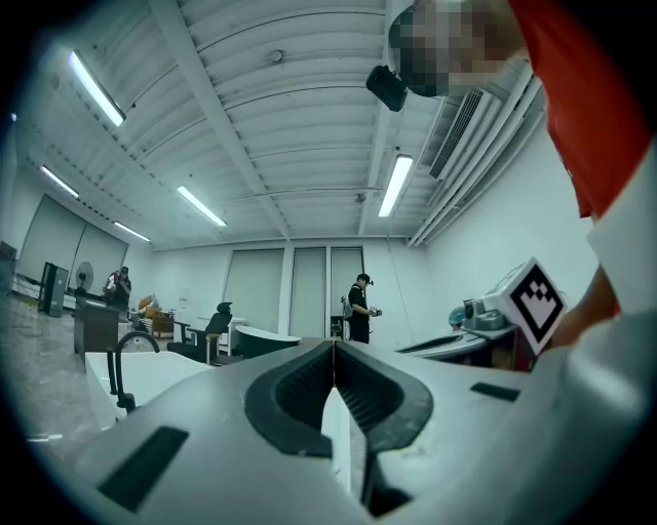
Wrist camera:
### How far back is point (224, 179) relative to point (385, 142), as seen by the camera? Tell me briefly.
Estimated 51 centimetres.

### How far is point (316, 131) to point (224, 179)? Tell me briefly.
They're about 172 centimetres apart.

### Point (316, 131) is how far from the camera? Tell me briefly.
Maybe 153 centimetres.

### am i right that point (407, 207) is further from camera than point (201, 291)
Return a boolean.
false

### what depth is point (419, 163) at
Tell me briefly.
Depth: 186 centimetres.

### Report the depth value at point (413, 129). Tell me briefly.
Close to 139 centimetres.

